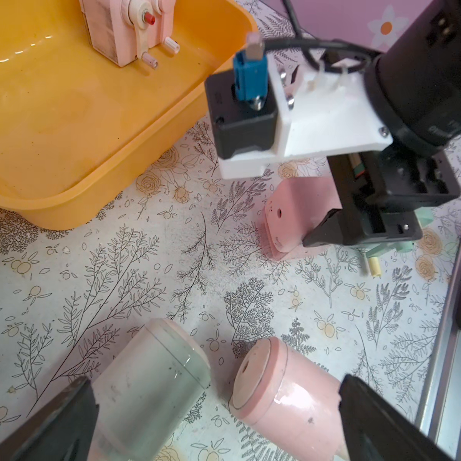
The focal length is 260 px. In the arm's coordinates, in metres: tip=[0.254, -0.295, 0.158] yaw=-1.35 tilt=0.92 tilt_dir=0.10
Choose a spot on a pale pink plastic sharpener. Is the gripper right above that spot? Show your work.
Pale pink plastic sharpener: pixel (285, 399)
Going straight down, the gripper lands at: (205, 377)
Offset right in the picture ≈ 0.046 m
Offset up in the picture ≈ -0.010 m
Picture right, in the arm's axes = (cos(yaw), sin(yaw)) = (cos(-1.35), sin(-1.35)) = (0.219, -0.976)
Picture up, in the arm's axes = (-sin(yaw), cos(yaw)) = (0.976, 0.219)
Move = offset right · picture right + offset up · picture up = 0.046 · (0.219, -0.976) + (-0.010) · (0.976, 0.219) = (0.000, -0.047) m
New position = tip + move = (0.254, -0.295) + (0.000, -0.047) = (0.254, -0.342) m
Distance to move = √(0.000² + (-0.047)²) = 0.047 m
Lined up (within 0.02 m)? 0.047 ≥ 0.02, so no
